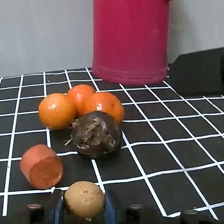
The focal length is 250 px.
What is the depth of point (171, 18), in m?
0.455
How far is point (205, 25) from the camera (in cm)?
47.0
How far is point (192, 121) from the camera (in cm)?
28.6
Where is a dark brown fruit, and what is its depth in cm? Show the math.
Position in the image: (97, 135)
Edge pixels: (84, 114), (107, 155)
Apparent size = √((107 − 84)² + (155 − 114)²) = 47 px
Real size ≈ 4.3 cm
Distance = focal length × real size / apparent size = 250 × 4.3 / 47 = 22.9 cm
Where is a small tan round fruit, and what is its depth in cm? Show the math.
Position in the image: (85, 199)
Edge pixels: (73, 183), (96, 216)
Apparent size = √((96 − 73)² + (216 − 183)²) = 40 px
Real size ≈ 2.3 cm
Distance = focal length × real size / apparent size = 250 × 2.3 / 40 = 14.4 cm
